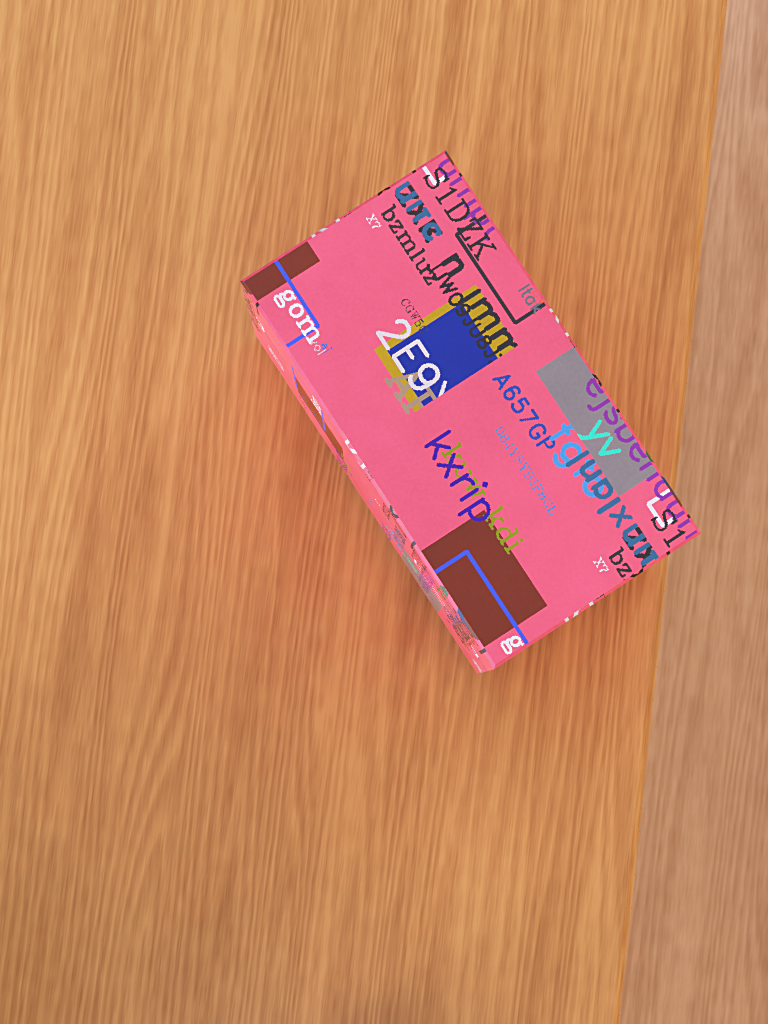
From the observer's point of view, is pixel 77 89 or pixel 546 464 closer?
pixel 546 464

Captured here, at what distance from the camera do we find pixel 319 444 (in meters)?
0.586

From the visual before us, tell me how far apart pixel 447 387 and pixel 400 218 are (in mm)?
45

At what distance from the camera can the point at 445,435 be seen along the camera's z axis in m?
0.507

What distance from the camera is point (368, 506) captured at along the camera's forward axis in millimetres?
580

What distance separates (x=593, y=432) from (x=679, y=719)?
0.986 metres

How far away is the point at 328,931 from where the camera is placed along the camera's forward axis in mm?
573

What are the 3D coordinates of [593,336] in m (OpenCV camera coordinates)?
(0.061, -0.051, 0.590)

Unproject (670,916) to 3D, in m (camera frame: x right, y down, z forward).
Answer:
(0.205, 0.289, 1.453)

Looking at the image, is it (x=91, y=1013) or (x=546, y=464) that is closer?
(x=546, y=464)

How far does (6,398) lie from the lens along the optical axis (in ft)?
1.924

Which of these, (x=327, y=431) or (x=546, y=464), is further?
(x=327, y=431)

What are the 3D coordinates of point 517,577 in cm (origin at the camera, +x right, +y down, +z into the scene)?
(3.3, 1.6, 50.4)

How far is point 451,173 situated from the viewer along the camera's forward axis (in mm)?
514

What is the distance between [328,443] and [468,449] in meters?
0.079

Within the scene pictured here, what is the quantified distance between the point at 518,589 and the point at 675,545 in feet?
0.133

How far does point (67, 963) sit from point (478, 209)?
0.786 ft

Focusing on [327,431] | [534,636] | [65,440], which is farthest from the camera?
[65,440]

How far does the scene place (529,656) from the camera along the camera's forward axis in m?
0.581

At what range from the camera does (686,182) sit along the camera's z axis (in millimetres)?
594

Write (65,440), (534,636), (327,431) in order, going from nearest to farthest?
(534,636), (327,431), (65,440)

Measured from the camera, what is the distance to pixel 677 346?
0.590 metres

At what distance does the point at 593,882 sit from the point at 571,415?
146 millimetres
